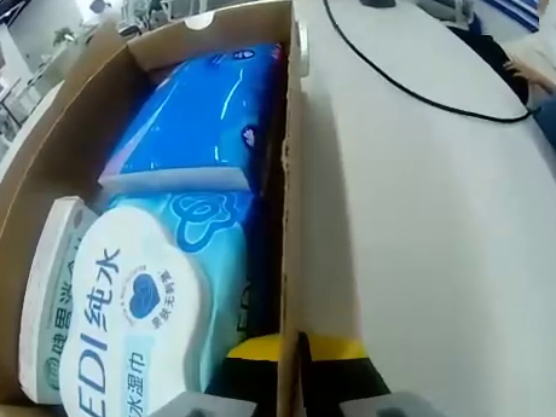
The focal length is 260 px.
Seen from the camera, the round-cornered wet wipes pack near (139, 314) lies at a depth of 7.4 centimetres.
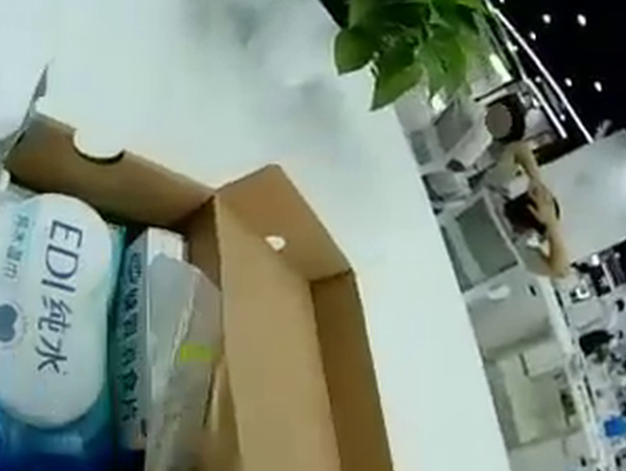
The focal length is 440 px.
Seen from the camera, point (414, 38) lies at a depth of 51.4 centimetres.
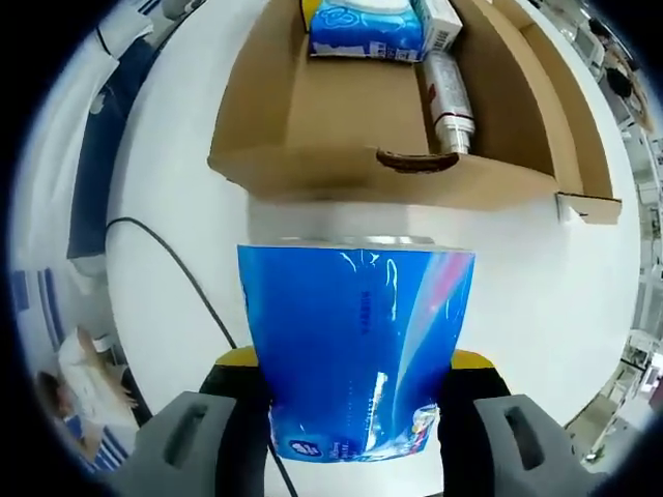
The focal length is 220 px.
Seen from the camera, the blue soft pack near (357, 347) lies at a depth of 6.9 centimetres.
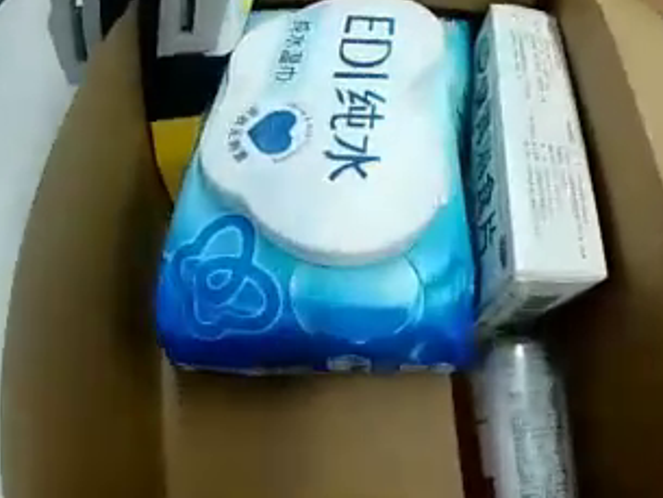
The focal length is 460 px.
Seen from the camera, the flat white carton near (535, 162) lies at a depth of 12.1 centimetres.
